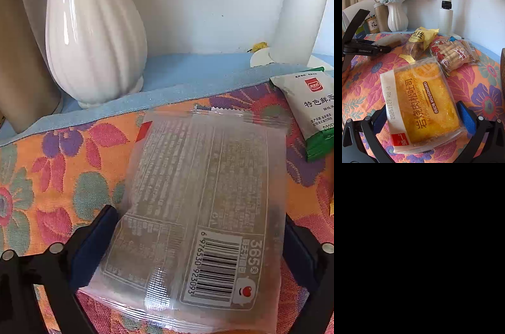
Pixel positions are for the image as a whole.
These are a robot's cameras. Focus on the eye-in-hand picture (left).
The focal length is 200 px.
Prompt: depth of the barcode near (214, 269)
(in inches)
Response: 3in

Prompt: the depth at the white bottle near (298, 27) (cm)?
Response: 12cm

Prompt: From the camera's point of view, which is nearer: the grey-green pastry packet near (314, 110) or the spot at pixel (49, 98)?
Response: the grey-green pastry packet near (314, 110)

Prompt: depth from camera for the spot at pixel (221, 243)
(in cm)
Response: 8cm

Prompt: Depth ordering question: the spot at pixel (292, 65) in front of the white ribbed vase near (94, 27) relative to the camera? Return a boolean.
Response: false

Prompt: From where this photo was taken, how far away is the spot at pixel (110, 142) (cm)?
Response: 14cm

